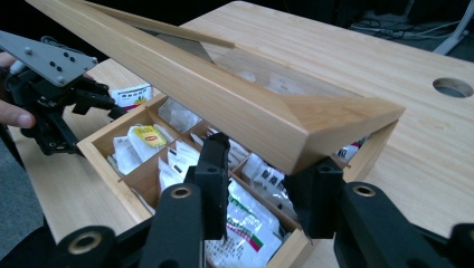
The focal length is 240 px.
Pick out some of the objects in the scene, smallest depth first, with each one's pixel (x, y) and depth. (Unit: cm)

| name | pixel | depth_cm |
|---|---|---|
| white tea bag packet | [252, 241] | 17.6 |
| white tea bag packet | [265, 180] | 20.7 |
| white tea bag packet | [348, 152] | 21.4 |
| white tea bag packet | [168, 176] | 21.4 |
| white tea bag packet | [233, 162] | 21.8 |
| white tea bag packet | [192, 154] | 22.2 |
| white tea bag packet | [180, 162] | 22.4 |
| white tea bag packet | [196, 139] | 24.0 |
| white tea bag packet | [147, 141] | 25.3 |
| yellow tea bag packet | [148, 134] | 26.2 |
| white tea bag packet | [163, 131] | 26.9 |
| white tea bag packet | [173, 113] | 27.8 |

